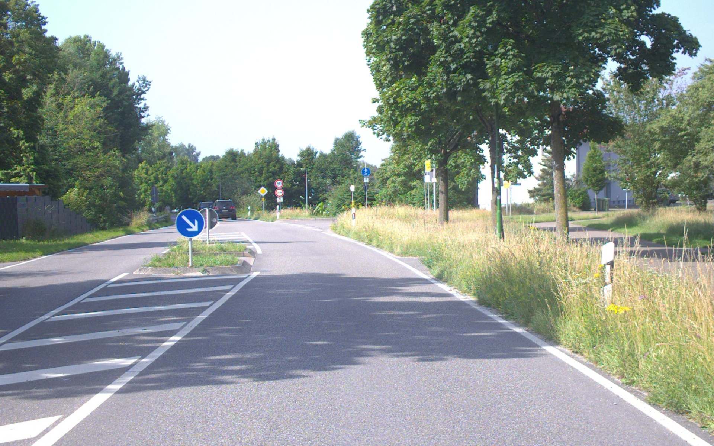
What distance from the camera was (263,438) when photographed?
27.6 feet

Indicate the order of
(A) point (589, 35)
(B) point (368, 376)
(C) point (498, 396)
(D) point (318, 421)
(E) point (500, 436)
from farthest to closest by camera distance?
(A) point (589, 35)
(B) point (368, 376)
(C) point (498, 396)
(D) point (318, 421)
(E) point (500, 436)

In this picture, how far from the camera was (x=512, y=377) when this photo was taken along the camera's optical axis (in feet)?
37.1

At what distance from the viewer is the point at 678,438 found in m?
8.49

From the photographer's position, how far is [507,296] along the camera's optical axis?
17.3 meters

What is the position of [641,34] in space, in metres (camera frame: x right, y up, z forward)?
(5.56, 3.54, 24.68)

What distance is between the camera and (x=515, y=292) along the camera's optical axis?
16.9 metres

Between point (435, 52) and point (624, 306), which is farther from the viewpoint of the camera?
point (435, 52)

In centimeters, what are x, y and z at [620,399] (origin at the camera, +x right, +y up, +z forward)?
(210, -142, 1007)

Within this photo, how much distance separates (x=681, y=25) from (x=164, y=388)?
59.5ft

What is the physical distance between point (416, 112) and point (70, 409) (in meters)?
24.6

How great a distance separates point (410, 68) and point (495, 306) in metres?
10.5

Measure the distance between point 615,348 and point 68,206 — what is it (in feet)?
159

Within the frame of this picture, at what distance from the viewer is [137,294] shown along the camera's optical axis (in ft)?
68.7

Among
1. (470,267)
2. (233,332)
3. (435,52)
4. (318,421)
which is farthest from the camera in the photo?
(435,52)

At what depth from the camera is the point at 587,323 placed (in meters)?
12.8

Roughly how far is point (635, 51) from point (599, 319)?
13.5 metres

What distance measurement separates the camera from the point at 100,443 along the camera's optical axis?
8.19 m

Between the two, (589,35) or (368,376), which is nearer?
(368,376)

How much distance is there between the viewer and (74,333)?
14983 millimetres

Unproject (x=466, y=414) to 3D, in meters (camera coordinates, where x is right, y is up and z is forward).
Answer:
(0.82, -1.42, 9.25)

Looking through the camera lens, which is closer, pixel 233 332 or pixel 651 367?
pixel 651 367

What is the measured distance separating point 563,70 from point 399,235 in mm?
16828
